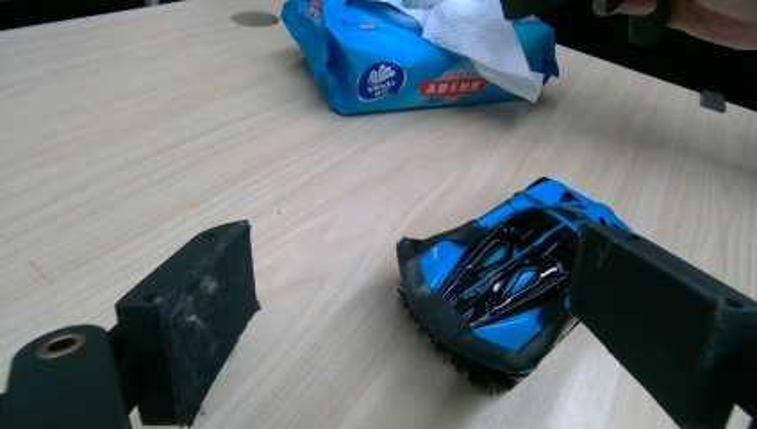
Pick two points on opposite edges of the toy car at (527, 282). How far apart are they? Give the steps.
Real size ~ 6.0 cm
Endpoints: (465, 224), (573, 325)
Size in the image = sqrt((573 - 465)**2 + (325 - 224)**2) = 148 px
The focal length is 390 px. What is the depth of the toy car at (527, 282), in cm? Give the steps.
Distance = focal length * real size / size in the image = 390 * 6.0 / 148 = 15.8 cm
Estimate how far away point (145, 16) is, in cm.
37.4
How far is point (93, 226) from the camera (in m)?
0.188
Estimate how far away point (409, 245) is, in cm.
16.4
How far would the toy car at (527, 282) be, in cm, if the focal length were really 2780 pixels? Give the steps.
Distance = focal length * real size / size in the image = 2780 * 6.0 / 148 = 112.7 cm
